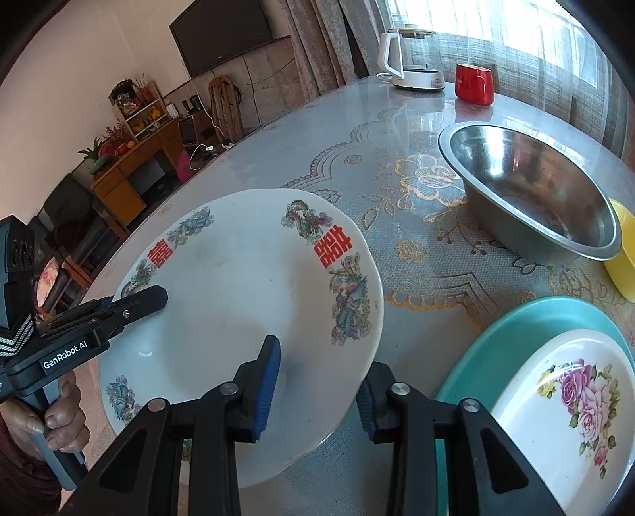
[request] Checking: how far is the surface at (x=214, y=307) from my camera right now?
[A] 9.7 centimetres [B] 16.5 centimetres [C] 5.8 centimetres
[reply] [B] 16.5 centimetres
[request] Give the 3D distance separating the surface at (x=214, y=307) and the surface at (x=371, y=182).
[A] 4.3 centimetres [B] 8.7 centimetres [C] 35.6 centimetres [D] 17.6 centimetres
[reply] [D] 17.6 centimetres
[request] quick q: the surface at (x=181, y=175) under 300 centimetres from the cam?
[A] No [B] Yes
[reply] [B] Yes
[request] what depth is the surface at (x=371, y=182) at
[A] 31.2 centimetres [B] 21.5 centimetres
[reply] [B] 21.5 centimetres
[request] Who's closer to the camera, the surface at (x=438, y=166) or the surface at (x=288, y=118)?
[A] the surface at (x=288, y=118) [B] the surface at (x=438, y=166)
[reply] [B] the surface at (x=438, y=166)
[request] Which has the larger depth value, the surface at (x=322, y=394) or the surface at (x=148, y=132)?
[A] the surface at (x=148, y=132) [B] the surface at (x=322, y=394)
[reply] [A] the surface at (x=148, y=132)
